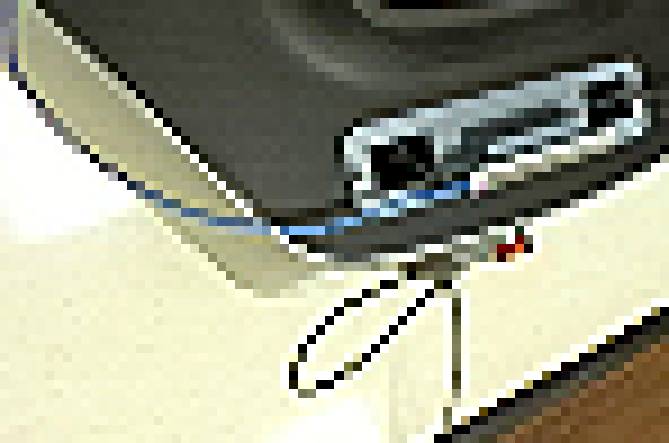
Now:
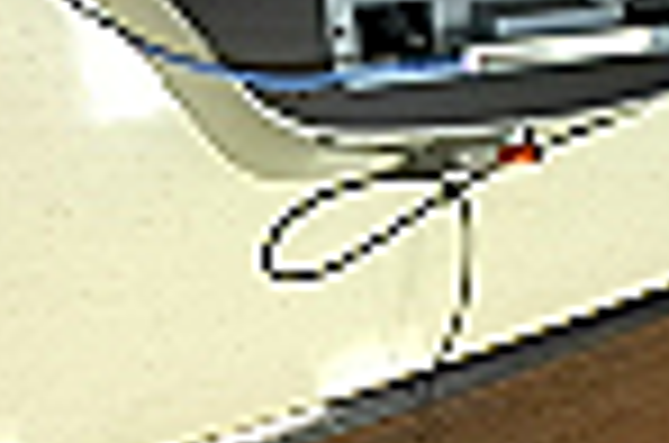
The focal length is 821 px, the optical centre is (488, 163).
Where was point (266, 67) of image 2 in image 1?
[305, 217]
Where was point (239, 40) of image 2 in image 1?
[275, 196]
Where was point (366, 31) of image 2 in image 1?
[376, 167]
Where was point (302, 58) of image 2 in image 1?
[328, 201]
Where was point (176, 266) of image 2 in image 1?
[177, 387]
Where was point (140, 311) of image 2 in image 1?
[147, 436]
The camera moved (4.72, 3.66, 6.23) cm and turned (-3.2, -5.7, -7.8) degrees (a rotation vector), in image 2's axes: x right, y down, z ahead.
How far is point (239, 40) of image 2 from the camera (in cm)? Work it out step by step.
In image 1: (275, 196)
Lens distortion: small
With the camera's turn undone = (275, 196) rotated by (3.2, 5.7, 7.8) degrees = (361, 127)
Shift in x = 361 − 239 = 122 px
Pixels from centre = 361 − 488 = -127 px
Depth = (focal length × move right − pixels from centre × move ahead) / shift = (821 × 4.72 − (-127) × 6.23) / 122 = (3875.12 − (-791.21)) / 122 = 4666.33 / 122 = 38.2 cm
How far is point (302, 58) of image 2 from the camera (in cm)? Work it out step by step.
In image 1: (328, 201)
Lens distortion: small
With the camera's turn undone = (328, 201) rotated by (3.2, 5.7, 7.8) degrees = (411, 139)
Shift in x = 411 − 302 = 109 px
Pixels from centre = 411 − 488 = -77 px
Depth = (focal length × move right − pixels from centre × move ahead) / shift = (821 × 4.72 − (-77) × 6.23) / 109 = (3875.12 − (-479.71)) / 109 = 4354.83 / 109 = 40.0 cm
